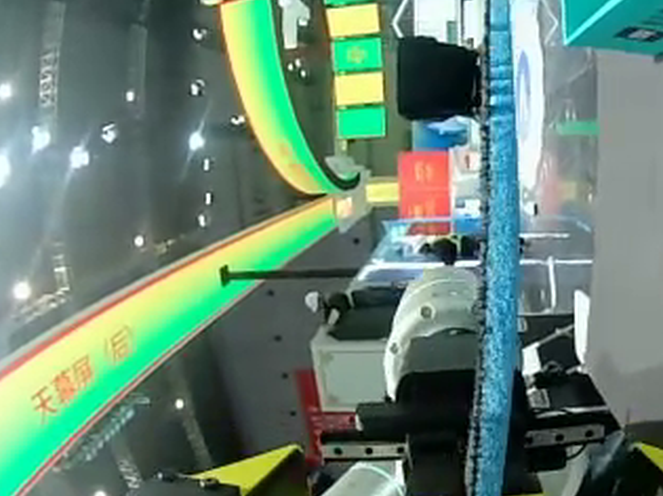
the spot at (198, 177) depth estimate	7.27m
camera depth of the spot at (569, 93)	3.23m
the spot at (552, 335) camera range	2.22m
